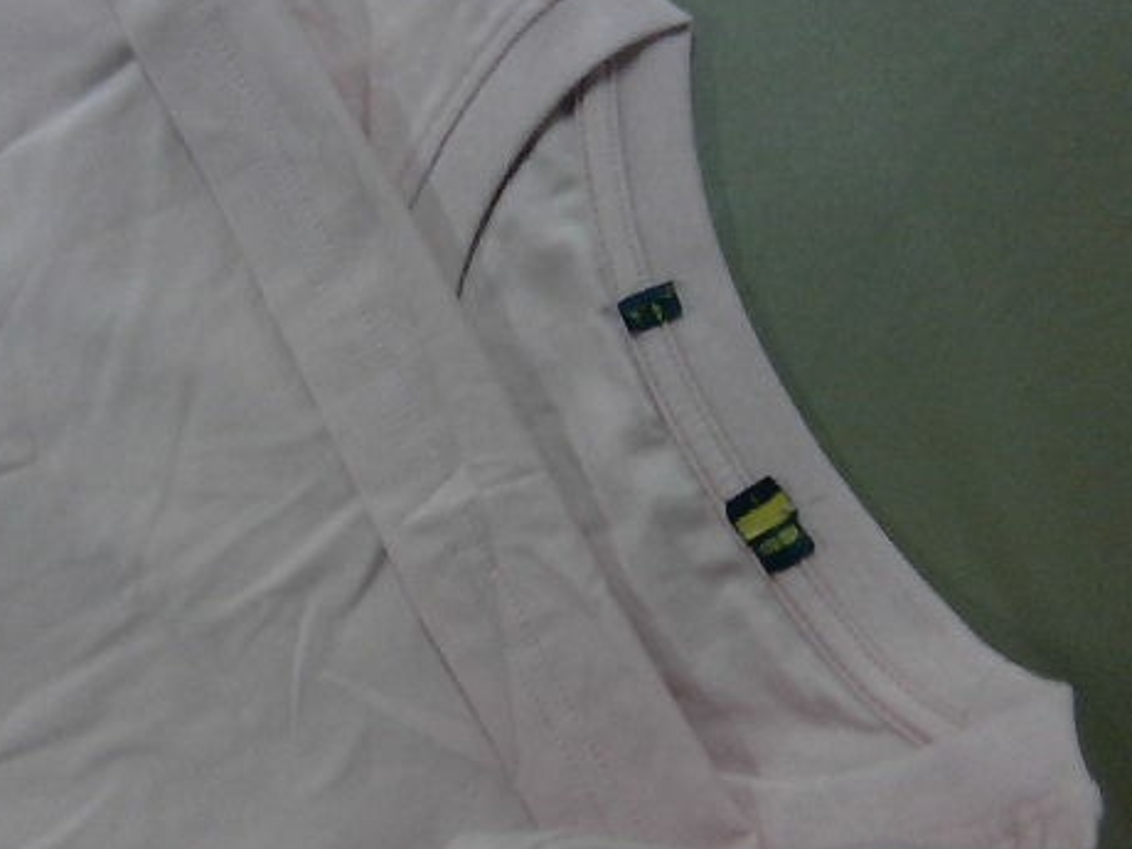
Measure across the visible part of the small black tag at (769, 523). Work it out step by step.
Actual size: about 1.7 cm
Opposite edges: (747, 490), (795, 562)
Size in pixels = sqrt((795 - 747)^2 + (562 - 490)^2) = 87 px
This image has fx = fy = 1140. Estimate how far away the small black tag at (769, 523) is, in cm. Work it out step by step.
Depth = focal length * actual size / size in pixels = 1140 * 1.7 / 87 = 22.3 cm
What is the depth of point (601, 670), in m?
0.236
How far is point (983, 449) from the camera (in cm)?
22.4
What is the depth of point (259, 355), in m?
0.252
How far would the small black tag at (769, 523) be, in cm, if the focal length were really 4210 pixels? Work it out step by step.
Depth = focal length * actual size / size in pixels = 4210 * 1.7 / 87 = 82.3 cm
